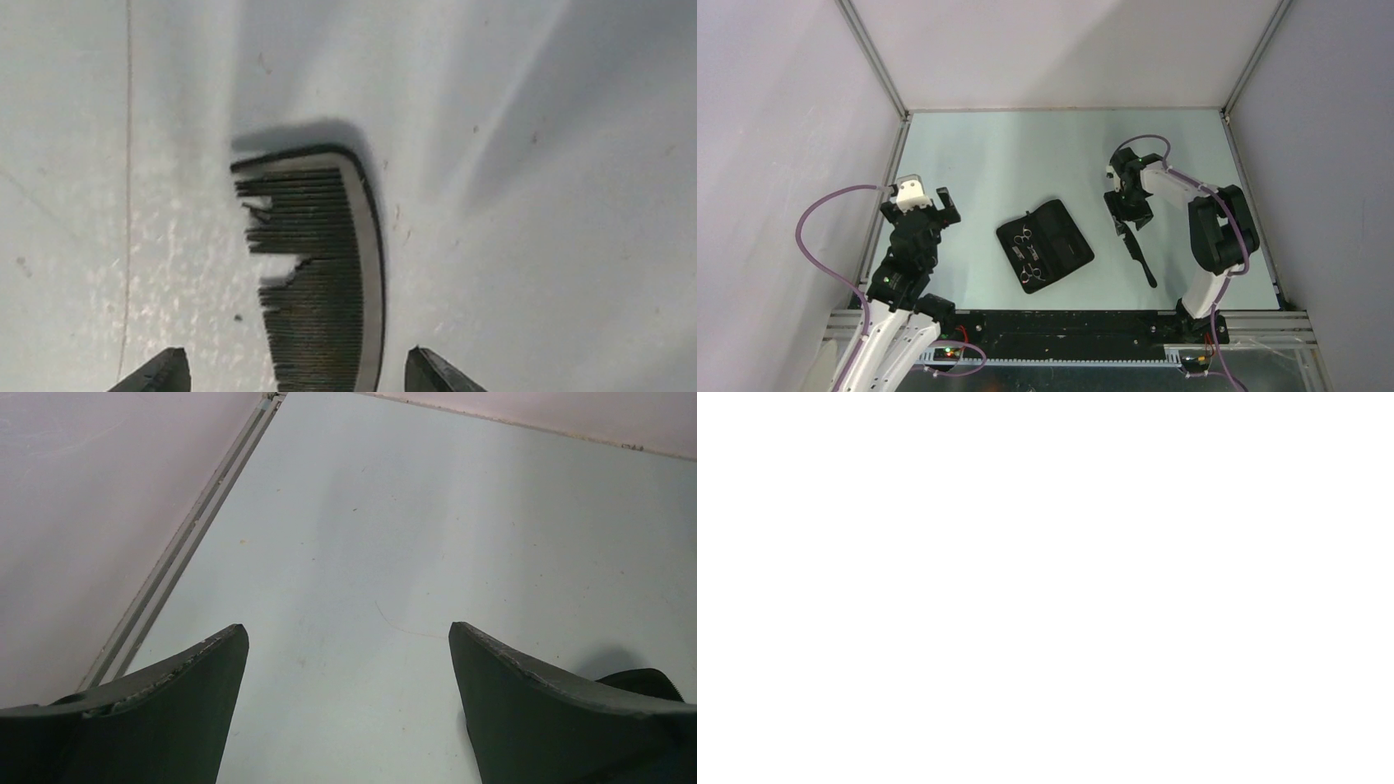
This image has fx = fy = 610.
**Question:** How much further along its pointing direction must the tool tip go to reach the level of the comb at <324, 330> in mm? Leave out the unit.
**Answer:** 27

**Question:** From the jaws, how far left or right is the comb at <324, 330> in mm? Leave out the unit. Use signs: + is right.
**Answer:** 9

